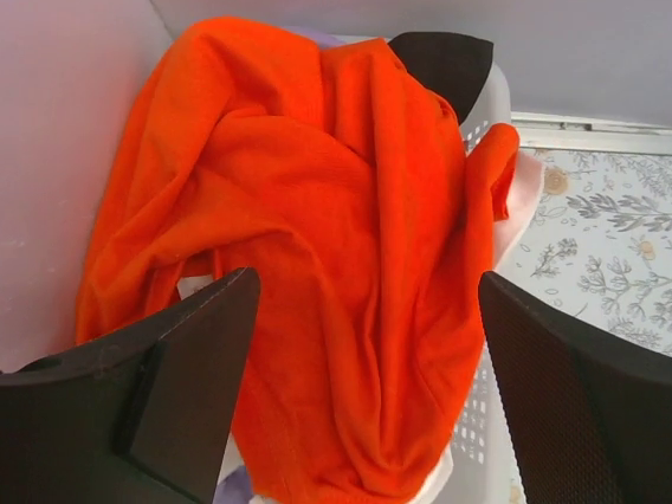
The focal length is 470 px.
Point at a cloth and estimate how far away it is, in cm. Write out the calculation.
Location: (285, 157)
Edge pixels: (239, 447), (363, 43)
Size in the image = √((363 - 239)² + (447 - 43)²) = 423 px
True size ≈ 22.6 cm
Distance from the camera = focal length · true size / size in the image = 470 · 22.6 / 423 = 25.1 cm
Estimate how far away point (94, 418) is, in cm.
6.4
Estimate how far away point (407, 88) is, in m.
0.271
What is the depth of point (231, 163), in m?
0.259
